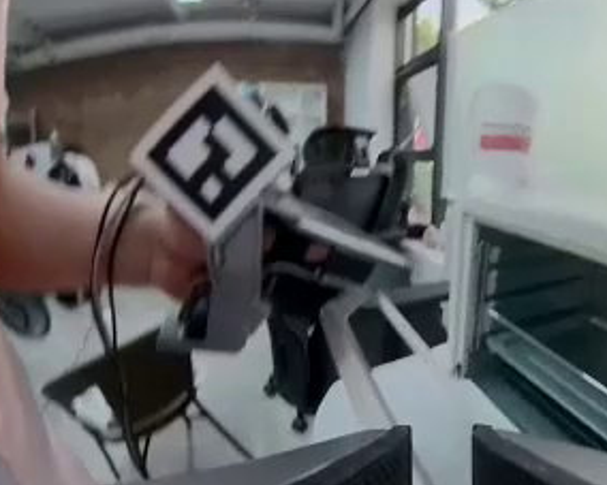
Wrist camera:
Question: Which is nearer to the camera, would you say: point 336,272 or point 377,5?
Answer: point 336,272

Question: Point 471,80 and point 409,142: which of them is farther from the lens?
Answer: point 409,142

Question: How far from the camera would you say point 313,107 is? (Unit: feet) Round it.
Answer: 12 feet

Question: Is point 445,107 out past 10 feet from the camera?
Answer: no

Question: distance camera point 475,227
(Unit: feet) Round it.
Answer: 1 foot

